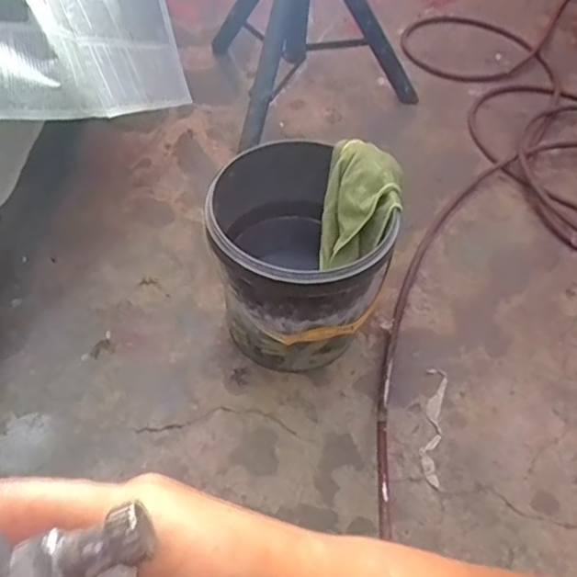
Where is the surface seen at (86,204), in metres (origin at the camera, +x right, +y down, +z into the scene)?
(-0.346, -0.144, 1.005)

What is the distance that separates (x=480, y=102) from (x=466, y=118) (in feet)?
0.227

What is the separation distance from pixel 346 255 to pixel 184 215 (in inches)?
13.39

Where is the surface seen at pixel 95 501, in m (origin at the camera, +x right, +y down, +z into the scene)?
(-0.059, 0.065, 0.178)

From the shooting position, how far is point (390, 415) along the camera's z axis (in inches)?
31.47

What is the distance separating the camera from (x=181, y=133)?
1.120 meters

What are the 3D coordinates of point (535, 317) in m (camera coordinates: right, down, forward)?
(0.393, 0.046, 0.933)

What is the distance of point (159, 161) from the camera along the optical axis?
3.554 ft

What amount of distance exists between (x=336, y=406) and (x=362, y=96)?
2.364 feet

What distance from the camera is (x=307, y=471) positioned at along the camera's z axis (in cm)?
75.0

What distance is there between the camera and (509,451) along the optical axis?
2.557 feet

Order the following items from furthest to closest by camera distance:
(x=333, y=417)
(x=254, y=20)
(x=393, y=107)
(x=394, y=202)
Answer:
(x=393, y=107)
(x=254, y=20)
(x=333, y=417)
(x=394, y=202)

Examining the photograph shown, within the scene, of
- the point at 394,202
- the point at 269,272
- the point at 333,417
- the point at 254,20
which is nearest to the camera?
the point at 269,272

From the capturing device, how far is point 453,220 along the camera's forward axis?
1065 millimetres

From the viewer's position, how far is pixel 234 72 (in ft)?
4.178

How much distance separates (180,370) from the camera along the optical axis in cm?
82.7

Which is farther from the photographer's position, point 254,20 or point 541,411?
point 254,20

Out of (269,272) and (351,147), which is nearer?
(269,272)

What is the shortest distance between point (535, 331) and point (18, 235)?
82.6cm

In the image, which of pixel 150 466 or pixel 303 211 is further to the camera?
pixel 303 211

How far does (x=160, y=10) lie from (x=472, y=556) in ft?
2.943

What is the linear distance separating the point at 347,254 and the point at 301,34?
488 mm

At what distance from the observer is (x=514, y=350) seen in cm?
87.3
